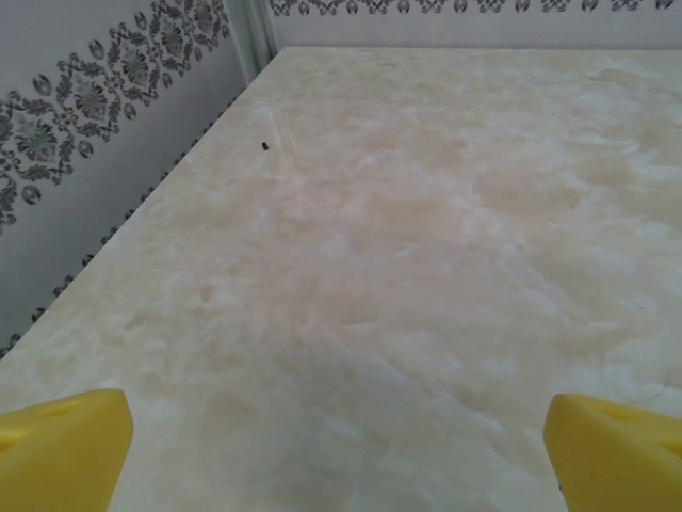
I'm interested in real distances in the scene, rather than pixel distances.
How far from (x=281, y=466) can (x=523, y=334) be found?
0.472ft

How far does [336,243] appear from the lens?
0.292m

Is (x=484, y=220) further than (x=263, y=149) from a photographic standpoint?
No

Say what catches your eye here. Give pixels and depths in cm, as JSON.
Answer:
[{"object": "bare marbled desk", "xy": [405, 267], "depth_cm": 26.9}]

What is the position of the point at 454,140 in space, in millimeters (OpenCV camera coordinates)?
(100, -99, 349)

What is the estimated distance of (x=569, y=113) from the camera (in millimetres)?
351

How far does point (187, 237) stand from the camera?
12.56 inches

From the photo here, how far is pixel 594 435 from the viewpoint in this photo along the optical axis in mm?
77

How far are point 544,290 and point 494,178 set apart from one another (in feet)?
0.339

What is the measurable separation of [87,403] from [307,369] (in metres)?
0.158

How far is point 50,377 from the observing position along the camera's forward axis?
0.833ft

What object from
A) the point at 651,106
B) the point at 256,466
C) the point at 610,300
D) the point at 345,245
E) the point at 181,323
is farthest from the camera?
the point at 651,106

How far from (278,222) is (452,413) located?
181 mm

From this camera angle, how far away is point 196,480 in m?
0.202

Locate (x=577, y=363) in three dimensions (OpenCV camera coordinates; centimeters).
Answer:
(12.4, 5.3, 21.3)

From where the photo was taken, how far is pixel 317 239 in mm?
297

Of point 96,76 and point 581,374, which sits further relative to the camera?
point 96,76

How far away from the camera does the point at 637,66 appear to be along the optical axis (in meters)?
0.385
